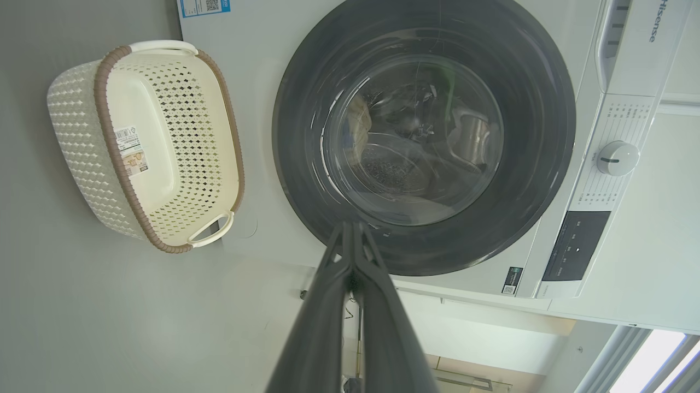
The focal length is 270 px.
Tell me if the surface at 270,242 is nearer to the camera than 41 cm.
No

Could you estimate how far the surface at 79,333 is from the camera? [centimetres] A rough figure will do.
37

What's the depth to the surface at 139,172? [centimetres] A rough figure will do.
45

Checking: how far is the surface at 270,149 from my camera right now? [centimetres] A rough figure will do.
51

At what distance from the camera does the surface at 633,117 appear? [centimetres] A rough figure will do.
40

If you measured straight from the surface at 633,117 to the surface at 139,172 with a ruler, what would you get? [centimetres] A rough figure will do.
81

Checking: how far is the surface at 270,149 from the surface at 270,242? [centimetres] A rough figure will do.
21

